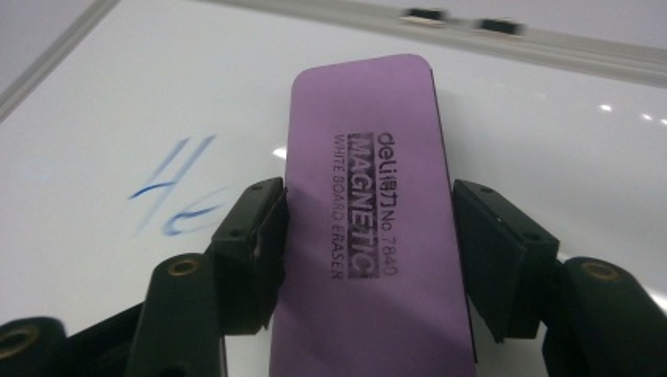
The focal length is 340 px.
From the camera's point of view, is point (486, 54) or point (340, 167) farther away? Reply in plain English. Of point (340, 167) and point (486, 54), the camera is farther from point (486, 54).
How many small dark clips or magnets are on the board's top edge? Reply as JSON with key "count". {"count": 2}
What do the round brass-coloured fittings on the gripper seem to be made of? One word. Metal
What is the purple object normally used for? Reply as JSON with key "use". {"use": "wiping marks off a whiteboard"}
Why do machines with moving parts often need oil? Oil reduces friction and wear between the moving parts.
